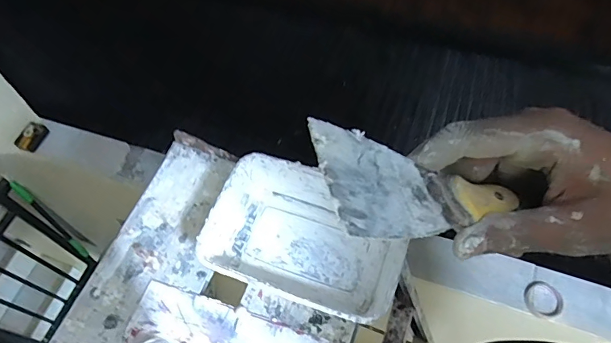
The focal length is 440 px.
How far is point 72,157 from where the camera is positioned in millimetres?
1466

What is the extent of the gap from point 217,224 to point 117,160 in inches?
46.24

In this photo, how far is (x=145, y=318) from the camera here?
0.40 metres

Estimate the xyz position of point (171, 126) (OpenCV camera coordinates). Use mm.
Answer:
(-479, -160, 1591)

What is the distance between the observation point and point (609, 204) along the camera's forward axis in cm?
22.3

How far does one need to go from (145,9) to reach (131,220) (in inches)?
43.24

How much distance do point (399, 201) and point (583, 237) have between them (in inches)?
3.91

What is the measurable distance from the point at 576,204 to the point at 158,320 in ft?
1.10

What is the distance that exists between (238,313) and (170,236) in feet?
0.34

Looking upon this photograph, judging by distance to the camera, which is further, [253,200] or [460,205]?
[253,200]

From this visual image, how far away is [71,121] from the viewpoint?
1603 mm

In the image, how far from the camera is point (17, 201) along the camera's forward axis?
1891 millimetres

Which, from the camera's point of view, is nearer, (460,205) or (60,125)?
(460,205)

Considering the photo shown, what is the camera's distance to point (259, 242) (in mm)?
428

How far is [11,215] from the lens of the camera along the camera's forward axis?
6.450ft

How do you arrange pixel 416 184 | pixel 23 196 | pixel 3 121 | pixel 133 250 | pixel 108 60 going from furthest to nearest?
1. pixel 23 196
2. pixel 108 60
3. pixel 3 121
4. pixel 133 250
5. pixel 416 184

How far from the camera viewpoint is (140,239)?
1.429 ft

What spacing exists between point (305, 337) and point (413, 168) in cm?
21.3

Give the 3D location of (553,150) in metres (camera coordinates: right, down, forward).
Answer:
(0.124, -0.011, 0.223)

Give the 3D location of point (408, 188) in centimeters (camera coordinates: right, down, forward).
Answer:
(5.1, 0.9, 22.1)

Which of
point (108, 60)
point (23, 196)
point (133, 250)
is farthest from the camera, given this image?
point (23, 196)

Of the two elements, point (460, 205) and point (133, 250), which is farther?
point (133, 250)

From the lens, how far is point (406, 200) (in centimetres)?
21.4
